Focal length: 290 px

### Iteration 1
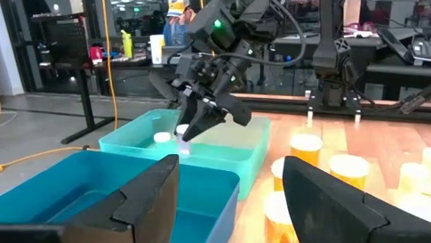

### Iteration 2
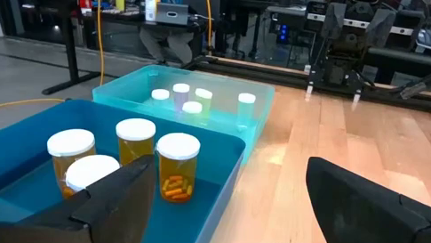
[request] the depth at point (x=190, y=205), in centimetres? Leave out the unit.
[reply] 33.4
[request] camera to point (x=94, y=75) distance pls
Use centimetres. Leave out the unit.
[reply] 311.6
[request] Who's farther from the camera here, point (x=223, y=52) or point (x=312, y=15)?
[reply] point (x=223, y=52)
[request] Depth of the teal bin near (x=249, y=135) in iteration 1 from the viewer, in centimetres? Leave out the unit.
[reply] 56.1
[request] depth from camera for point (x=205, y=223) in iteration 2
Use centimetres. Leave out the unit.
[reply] 22.4
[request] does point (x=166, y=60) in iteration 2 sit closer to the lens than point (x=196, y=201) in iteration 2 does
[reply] No
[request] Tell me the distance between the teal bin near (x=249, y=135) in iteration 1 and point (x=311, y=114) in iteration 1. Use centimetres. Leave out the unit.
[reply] 23.9
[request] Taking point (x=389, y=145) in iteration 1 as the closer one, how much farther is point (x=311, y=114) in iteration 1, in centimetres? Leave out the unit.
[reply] 15.5
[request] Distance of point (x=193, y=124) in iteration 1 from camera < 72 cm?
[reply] Yes
